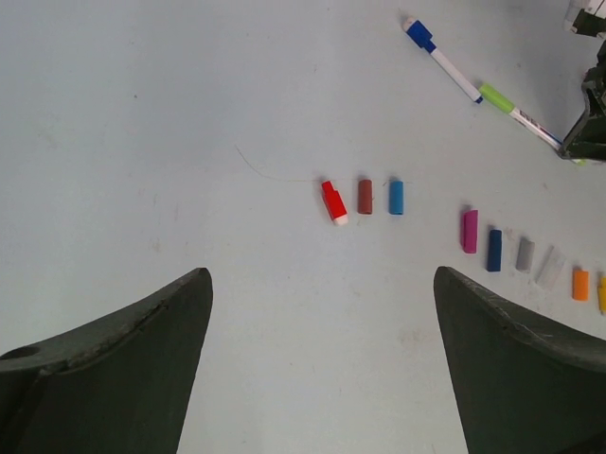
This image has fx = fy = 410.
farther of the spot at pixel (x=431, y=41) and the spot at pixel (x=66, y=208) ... the spot at pixel (x=431, y=41)
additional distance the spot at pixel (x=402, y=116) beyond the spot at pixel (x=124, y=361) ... 0.31 m
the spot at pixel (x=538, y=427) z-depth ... 0.07 m
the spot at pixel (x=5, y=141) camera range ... 0.33 m
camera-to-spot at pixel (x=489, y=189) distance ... 0.40 m
